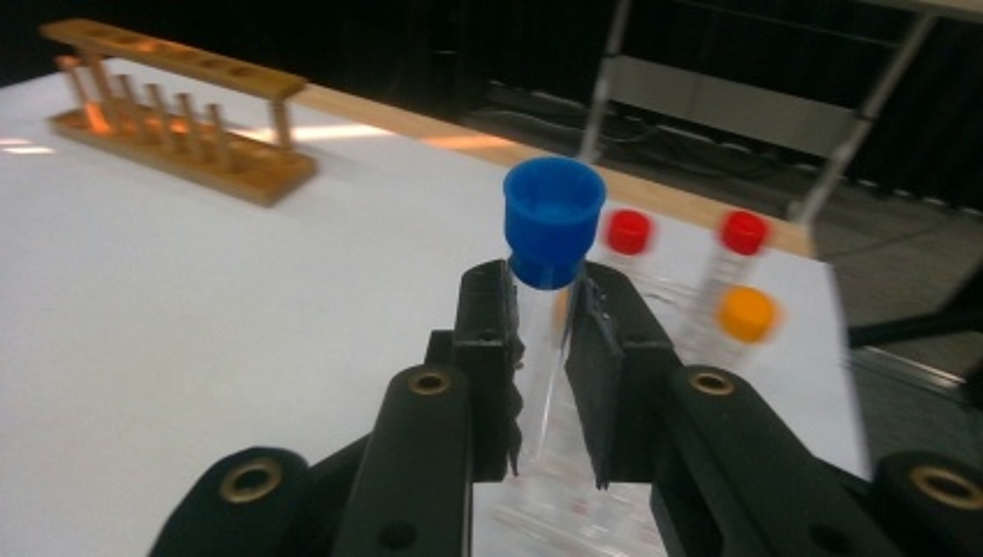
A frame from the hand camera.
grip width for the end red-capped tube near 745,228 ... 1.8 cm
